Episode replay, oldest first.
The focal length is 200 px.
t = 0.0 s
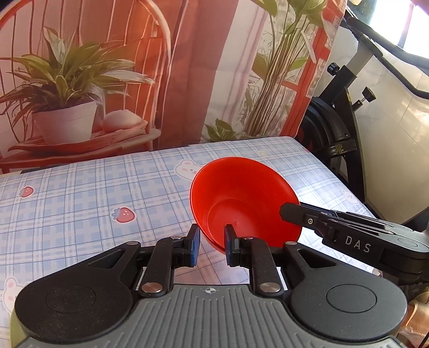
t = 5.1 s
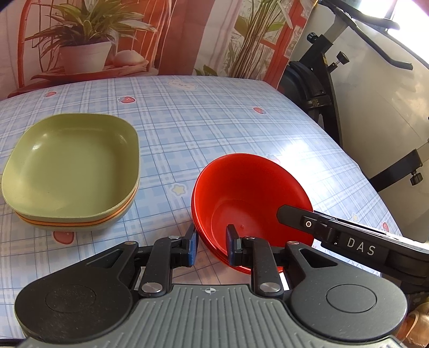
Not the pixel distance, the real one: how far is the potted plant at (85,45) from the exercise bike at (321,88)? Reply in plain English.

Looks like 85 cm.

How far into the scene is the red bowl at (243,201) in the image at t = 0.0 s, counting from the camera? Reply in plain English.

22 cm from the camera.

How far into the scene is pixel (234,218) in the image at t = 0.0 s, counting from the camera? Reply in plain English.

It's about 21 cm away.

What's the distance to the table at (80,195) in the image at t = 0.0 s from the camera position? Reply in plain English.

Close to 25 cm.

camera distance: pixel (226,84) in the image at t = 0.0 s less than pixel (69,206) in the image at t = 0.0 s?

No

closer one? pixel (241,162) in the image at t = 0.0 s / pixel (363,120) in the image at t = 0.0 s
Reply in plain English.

Looks like pixel (241,162) in the image at t = 0.0 s.

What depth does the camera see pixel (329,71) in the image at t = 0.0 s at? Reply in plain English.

I'd estimate 59 cm.

